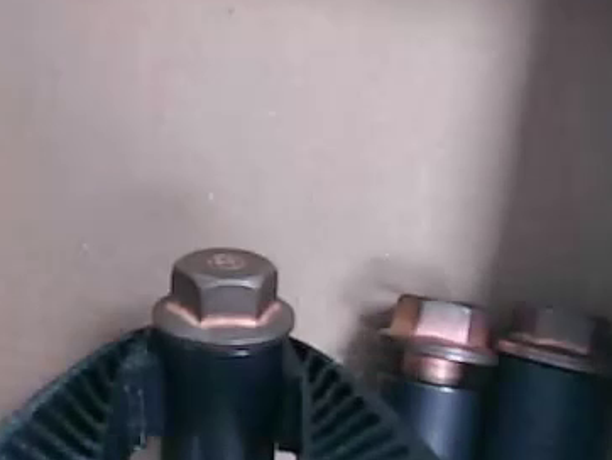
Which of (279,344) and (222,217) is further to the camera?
(222,217)

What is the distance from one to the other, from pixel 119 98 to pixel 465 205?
77 mm

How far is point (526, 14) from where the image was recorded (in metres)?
0.162

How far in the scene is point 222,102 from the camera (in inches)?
6.42

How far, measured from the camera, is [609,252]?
0.508 ft

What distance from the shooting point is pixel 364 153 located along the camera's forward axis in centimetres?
16.0

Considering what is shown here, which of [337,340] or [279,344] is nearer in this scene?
[279,344]

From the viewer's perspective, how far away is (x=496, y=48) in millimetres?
162

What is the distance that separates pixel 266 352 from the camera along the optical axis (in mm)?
121

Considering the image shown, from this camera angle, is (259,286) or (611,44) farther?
(611,44)

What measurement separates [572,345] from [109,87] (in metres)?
0.107

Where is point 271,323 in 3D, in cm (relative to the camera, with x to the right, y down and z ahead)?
(-0.6, 1.5, 12.3)

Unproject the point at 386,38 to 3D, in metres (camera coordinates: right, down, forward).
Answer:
(0.017, -0.040, 0.163)

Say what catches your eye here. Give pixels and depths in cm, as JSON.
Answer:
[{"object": "sleeved bolt", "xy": [224, 323], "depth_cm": 11.9}]

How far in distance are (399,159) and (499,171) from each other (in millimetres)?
20

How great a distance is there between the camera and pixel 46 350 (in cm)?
15.7

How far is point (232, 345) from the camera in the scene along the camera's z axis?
11.7cm
